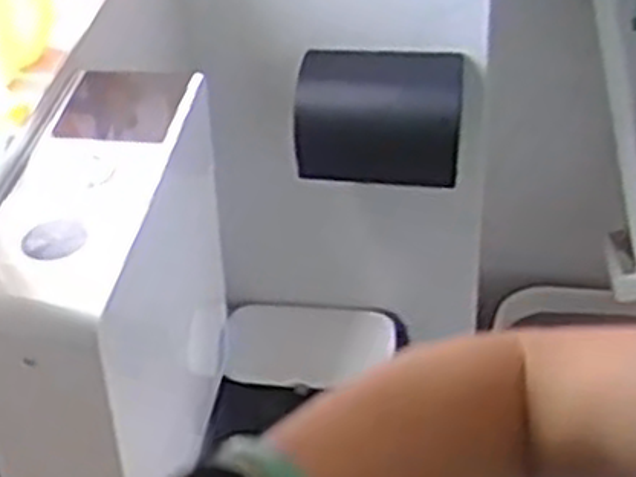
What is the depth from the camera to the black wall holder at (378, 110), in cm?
146.8
